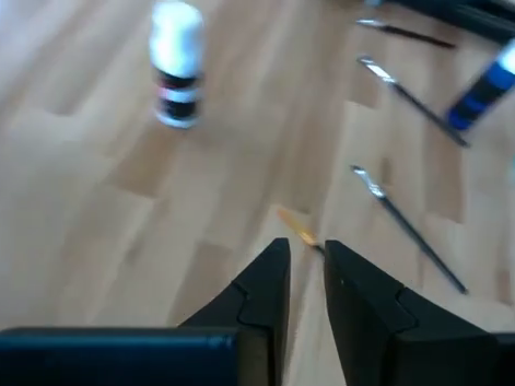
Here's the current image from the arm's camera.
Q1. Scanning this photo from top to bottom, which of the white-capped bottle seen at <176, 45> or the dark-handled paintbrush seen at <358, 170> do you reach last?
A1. the dark-handled paintbrush

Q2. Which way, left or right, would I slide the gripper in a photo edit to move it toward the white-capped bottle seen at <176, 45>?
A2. left

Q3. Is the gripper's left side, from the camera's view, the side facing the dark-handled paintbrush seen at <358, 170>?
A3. no

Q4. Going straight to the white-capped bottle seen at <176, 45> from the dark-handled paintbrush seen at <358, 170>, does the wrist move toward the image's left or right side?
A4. left

